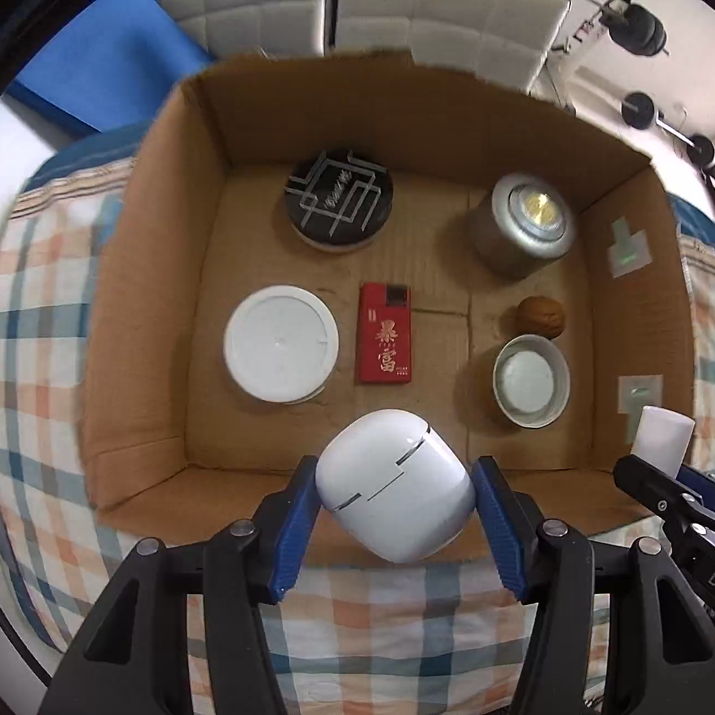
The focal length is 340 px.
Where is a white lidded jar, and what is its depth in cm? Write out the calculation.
Pixel: (280, 349)
Edges: (260, 400), (301, 288)
Apparent span = sqrt((301 - 260)^2 + (400 - 288)^2) = 119 px
Real span ≈ 6.8 cm
Depth = focal length * real span / apparent span = 340 * 6.8 / 119 = 19.4 cm
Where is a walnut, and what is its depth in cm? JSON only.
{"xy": [541, 318], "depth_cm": 22.4}
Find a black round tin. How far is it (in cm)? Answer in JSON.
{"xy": [338, 198], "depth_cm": 20.2}
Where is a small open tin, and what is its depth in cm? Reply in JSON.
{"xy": [531, 380], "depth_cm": 22.2}
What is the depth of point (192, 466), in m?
0.204
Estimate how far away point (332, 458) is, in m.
0.110
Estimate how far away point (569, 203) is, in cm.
25.7
